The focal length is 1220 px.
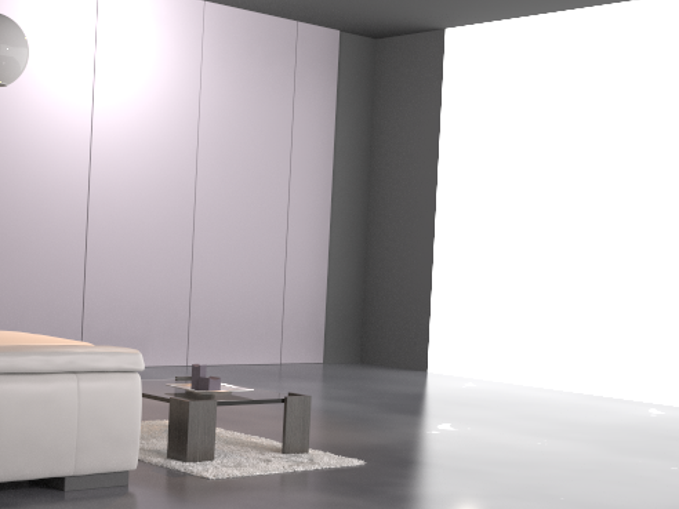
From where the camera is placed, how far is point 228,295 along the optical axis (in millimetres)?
10279

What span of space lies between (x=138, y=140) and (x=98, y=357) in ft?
17.2

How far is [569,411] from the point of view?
8.15 meters

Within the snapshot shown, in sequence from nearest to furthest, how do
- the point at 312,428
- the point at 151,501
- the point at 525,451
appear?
1. the point at 151,501
2. the point at 525,451
3. the point at 312,428

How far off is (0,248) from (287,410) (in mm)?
4024

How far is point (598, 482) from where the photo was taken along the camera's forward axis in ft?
17.7

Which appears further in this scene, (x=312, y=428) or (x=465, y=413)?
(x=465, y=413)

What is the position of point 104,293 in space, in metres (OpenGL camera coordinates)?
(-1.83, -0.30, -9.47)

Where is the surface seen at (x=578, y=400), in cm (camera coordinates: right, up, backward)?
(174, -106, -890)

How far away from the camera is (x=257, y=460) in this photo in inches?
213

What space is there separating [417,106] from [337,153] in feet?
2.73

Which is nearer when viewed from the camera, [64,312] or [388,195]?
[64,312]

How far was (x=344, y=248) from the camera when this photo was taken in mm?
11188

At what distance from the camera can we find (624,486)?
533 cm

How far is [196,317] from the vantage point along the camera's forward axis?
1007cm

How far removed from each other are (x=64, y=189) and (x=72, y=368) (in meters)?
4.91

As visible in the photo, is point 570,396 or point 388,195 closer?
point 570,396

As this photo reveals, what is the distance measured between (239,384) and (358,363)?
2.58 m

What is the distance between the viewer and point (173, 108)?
986cm

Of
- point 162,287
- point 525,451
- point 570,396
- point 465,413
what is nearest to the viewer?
point 525,451

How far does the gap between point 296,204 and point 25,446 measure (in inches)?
256

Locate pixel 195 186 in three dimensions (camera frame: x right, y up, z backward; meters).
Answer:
(-1.18, 0.55, -10.02)

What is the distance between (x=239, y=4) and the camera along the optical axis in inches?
399
